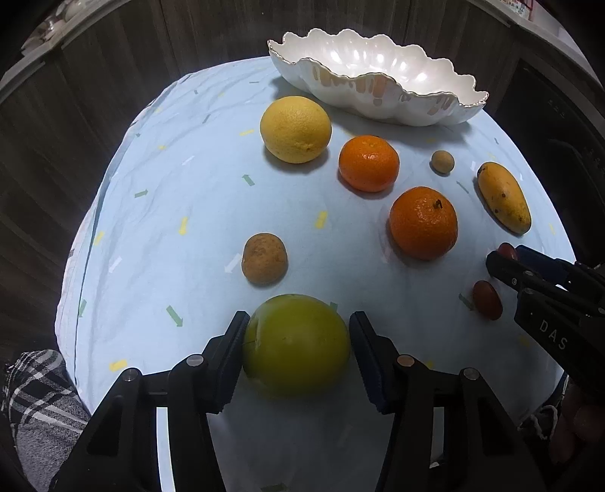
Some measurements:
direction to move the green apple to reach the light blue cloth at <165, 246>, left or right: left
If the small brown fruit at <265, 258> were picked up and set down at the light blue cloth at <165, 246>, it would have traveled across the image to the left.
the small brown fruit at <265, 258> is the destination; in depth from the camera, the green apple goes farther
the depth move for the green apple to reach the light blue cloth at <165, 246>, relative to the camera, is farther
